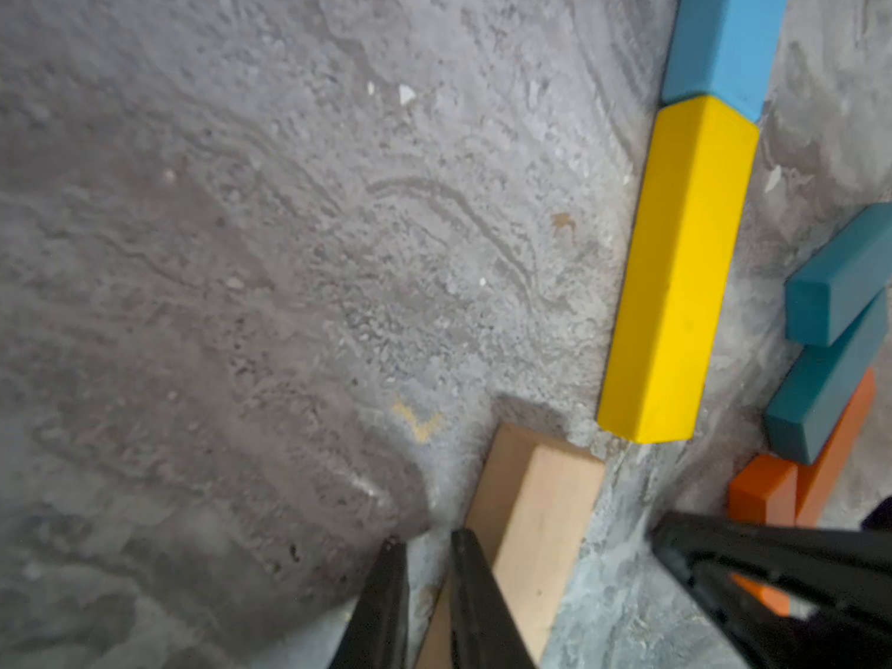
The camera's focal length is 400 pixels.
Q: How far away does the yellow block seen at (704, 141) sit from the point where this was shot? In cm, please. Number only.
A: 10.4
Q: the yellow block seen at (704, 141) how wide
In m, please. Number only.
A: 0.030
